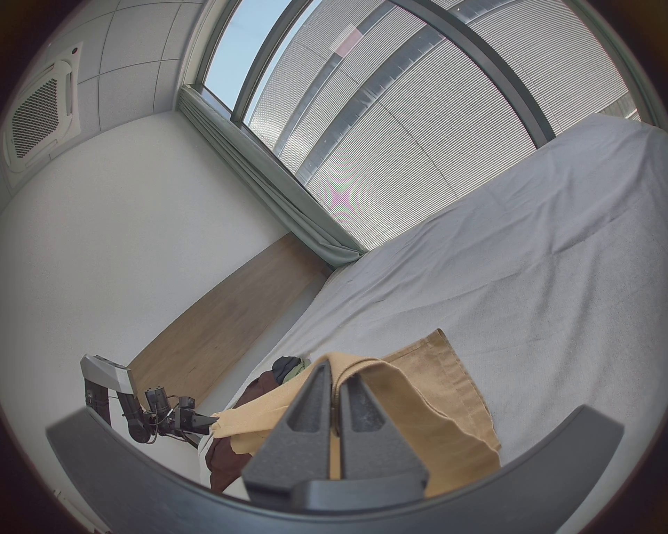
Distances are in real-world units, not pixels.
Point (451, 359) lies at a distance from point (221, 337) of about 100.5 cm.
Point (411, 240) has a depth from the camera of 80.6 cm.
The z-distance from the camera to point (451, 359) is 22.9 cm.
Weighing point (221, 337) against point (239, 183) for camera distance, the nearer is point (221, 337).
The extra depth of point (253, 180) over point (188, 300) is 40.0 cm.
